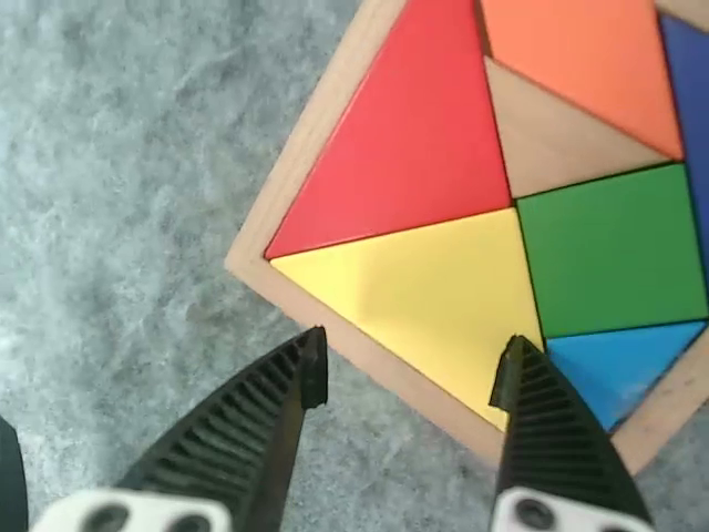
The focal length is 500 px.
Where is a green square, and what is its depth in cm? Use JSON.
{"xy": [615, 249], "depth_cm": 12.3}
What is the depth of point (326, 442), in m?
0.167
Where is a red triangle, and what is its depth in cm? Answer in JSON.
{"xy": [410, 145], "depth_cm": 13.7}
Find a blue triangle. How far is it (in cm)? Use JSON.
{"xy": [620, 359], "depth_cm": 12.6}
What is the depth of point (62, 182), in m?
0.191
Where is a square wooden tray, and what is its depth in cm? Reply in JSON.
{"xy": [290, 183], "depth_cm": 15.0}
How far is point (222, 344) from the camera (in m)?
0.176
